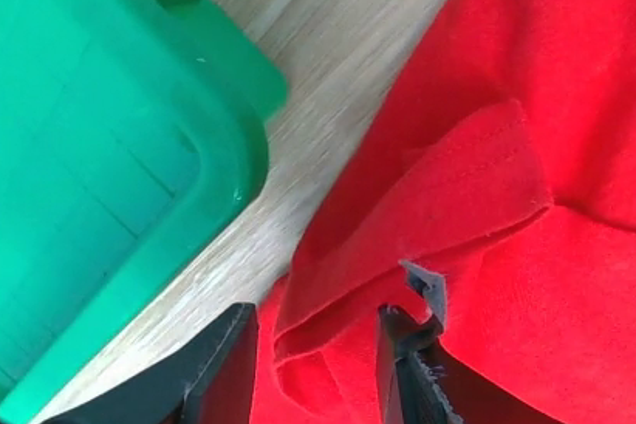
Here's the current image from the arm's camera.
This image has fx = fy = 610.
1. Must the end effector translate rightward to align with the green plastic tray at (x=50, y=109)?
A. Yes B. No
B
2. gripper pushed 2 cm where it points... still short of the red cloth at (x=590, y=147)?
A. Yes B. No
A
3. how far till the fingertips are even with the green plastic tray
A. 6.0 cm B. 9.1 cm
B
4. How far sideways must you move the gripper to be aligned with the red cloth?
A. 6.8 cm to the left B. 6.8 cm to the right
B
